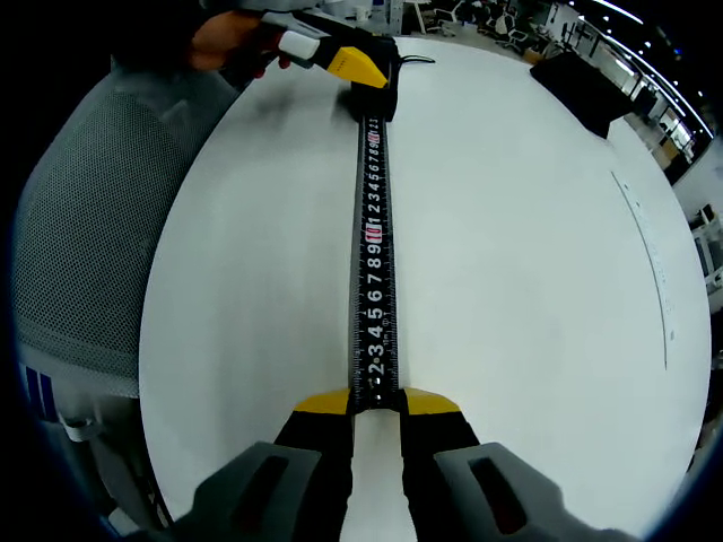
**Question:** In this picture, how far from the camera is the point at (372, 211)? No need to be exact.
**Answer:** Around 15 centimeters

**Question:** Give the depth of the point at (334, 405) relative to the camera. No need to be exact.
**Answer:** Around 9 centimeters

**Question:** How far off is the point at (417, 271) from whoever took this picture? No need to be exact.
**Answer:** Around 15 centimeters

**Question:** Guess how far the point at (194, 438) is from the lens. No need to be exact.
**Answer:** Around 11 centimeters

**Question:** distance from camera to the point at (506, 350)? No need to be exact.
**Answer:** Around 13 centimeters

